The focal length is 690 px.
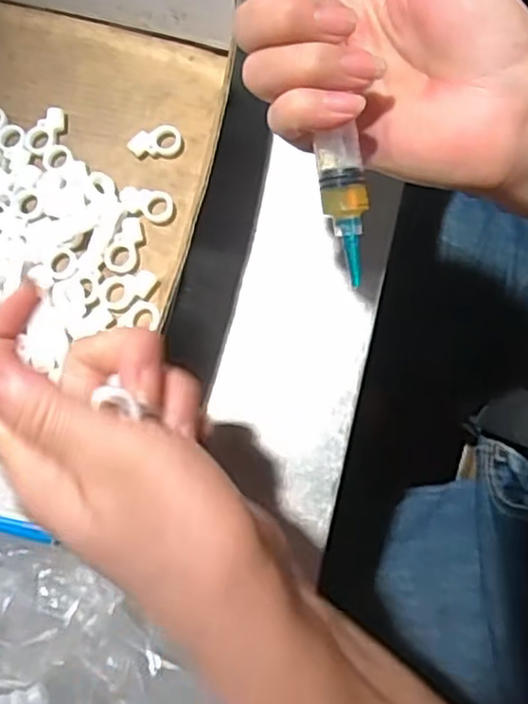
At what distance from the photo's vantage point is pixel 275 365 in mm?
382

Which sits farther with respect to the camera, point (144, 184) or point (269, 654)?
point (144, 184)

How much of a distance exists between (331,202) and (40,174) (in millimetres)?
223

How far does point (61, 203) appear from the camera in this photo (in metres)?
0.385

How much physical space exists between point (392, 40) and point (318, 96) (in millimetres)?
44

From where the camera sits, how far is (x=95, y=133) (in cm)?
39.6

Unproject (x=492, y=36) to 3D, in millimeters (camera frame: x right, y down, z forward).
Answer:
(78, -105, 210)

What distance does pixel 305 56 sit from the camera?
0.694 ft

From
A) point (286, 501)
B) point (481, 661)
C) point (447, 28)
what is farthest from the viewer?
point (481, 661)

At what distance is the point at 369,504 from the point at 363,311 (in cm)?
27.8

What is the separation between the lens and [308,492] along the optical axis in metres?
0.376

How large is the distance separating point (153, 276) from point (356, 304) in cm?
11.1

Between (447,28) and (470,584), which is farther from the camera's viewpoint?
(470,584)

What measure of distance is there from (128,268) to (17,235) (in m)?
0.066

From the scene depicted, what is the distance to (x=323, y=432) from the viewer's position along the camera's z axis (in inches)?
14.89

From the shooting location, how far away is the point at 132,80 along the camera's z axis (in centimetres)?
39.7

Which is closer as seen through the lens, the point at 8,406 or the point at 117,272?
the point at 8,406

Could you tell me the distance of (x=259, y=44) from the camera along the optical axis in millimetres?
222

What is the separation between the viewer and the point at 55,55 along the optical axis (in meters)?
0.403

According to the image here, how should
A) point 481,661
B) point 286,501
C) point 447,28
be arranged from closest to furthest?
1. point 447,28
2. point 286,501
3. point 481,661

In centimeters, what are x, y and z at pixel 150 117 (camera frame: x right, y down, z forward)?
(-6.9, -14.2, 39.6)

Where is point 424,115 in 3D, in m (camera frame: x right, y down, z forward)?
(0.057, -0.083, 0.227)
